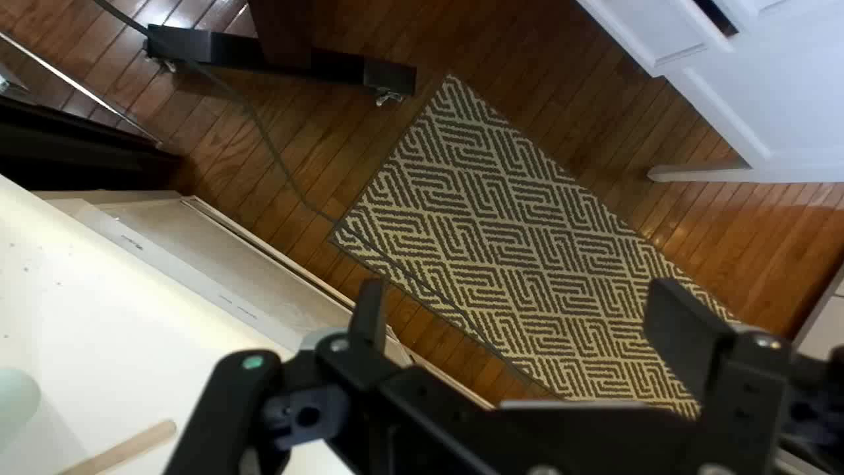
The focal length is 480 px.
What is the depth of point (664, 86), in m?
1.52
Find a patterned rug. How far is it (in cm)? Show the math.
Position in the image: (476, 215)
Edge pixels: (494, 349), (601, 203)
Size in pixels = sqrt((601 - 494)^2 + (349 - 203)^2) = 181 px
Actual size ≈ 56.7 cm
Depth = focal length * actual size / size in pixels = 480 * 56.7 / 181 = 150.4 cm
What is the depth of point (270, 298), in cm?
70.1
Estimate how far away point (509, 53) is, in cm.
141.0
